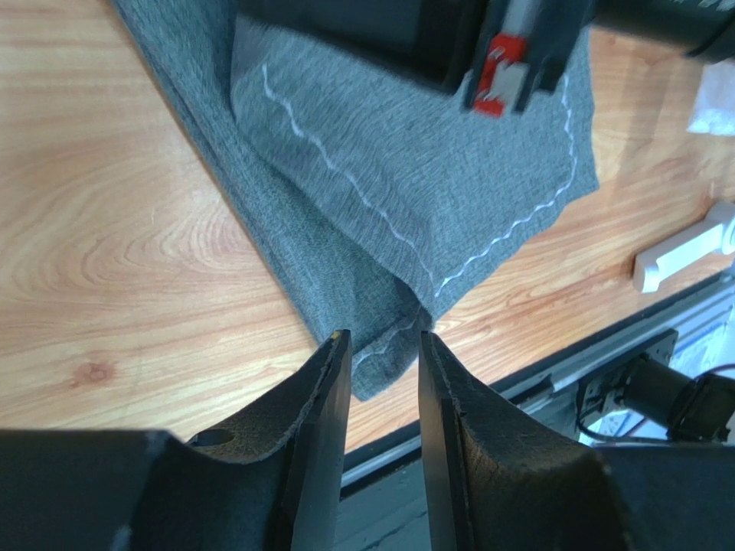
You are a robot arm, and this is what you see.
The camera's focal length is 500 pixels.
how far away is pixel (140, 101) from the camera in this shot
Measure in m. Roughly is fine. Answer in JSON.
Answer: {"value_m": 0.19}
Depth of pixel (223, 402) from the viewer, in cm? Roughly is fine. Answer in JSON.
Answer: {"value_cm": 26}
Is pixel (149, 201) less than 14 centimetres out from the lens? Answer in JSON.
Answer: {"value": false}
